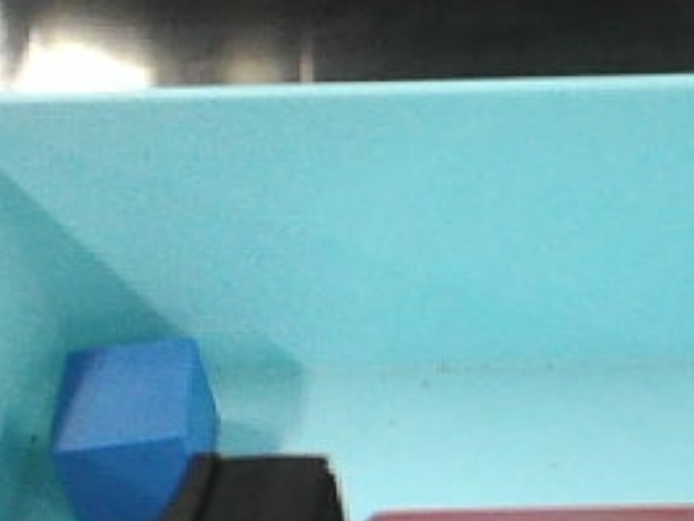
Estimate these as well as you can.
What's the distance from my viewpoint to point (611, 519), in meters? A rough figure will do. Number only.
0.10
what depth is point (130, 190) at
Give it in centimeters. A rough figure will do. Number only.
36
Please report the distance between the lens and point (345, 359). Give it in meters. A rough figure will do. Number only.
0.40
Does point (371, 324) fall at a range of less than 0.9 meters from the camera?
yes
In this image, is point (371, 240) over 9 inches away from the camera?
yes
